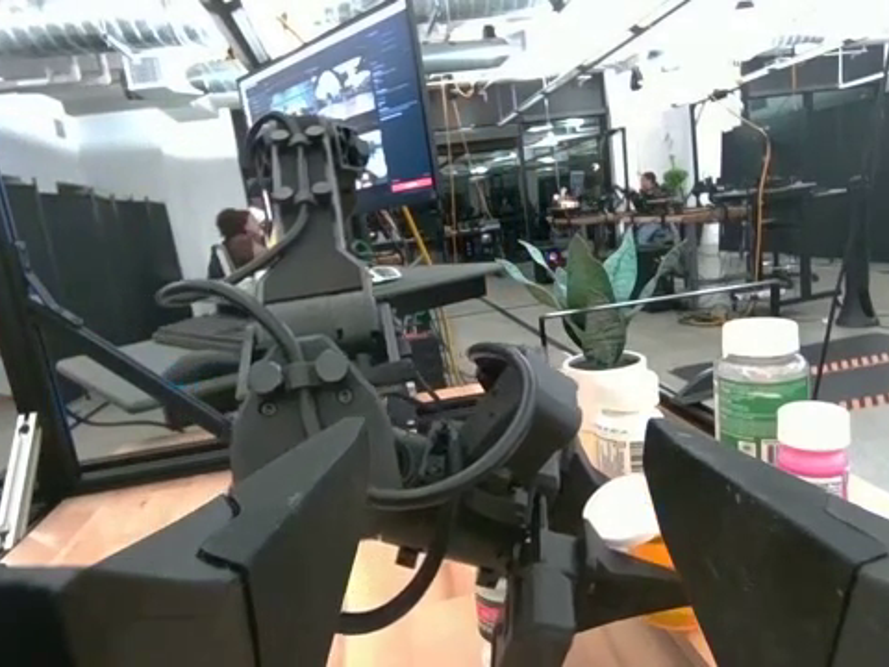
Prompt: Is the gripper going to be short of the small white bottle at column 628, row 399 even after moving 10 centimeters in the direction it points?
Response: yes

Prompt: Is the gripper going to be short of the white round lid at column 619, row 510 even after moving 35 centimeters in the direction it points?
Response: no

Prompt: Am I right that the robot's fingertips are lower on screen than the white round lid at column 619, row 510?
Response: no

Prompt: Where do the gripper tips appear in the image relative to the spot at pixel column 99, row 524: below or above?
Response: above

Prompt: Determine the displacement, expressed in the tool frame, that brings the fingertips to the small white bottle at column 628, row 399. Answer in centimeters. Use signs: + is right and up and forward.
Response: 10.5, -12.6, 26.9

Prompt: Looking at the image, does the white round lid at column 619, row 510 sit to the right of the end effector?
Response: yes

